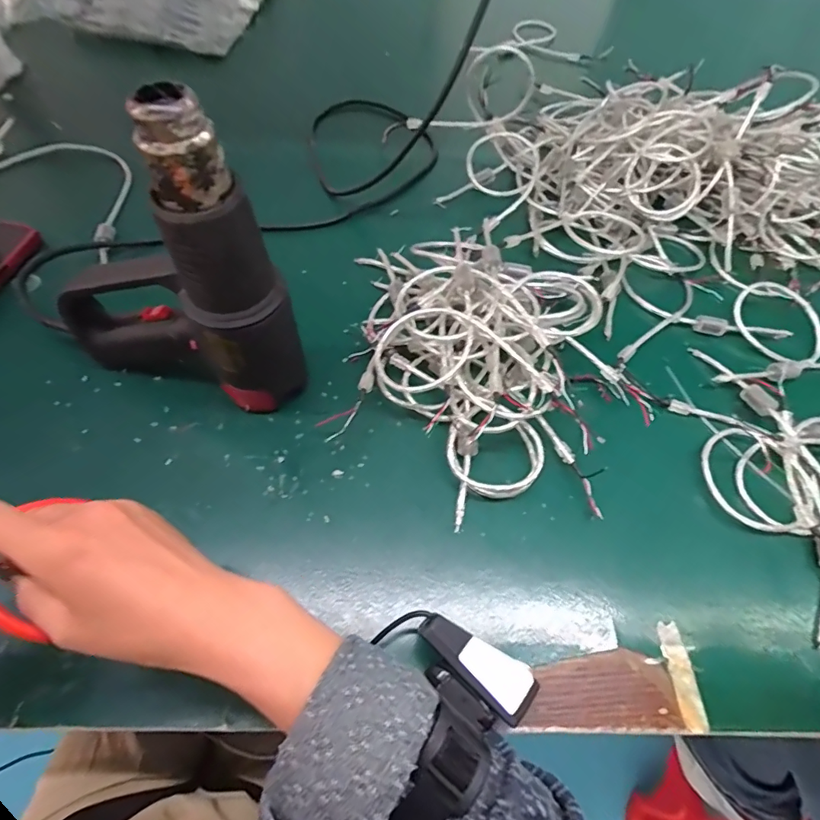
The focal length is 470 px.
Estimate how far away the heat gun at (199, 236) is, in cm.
31.9
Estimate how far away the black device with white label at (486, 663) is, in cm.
27.1
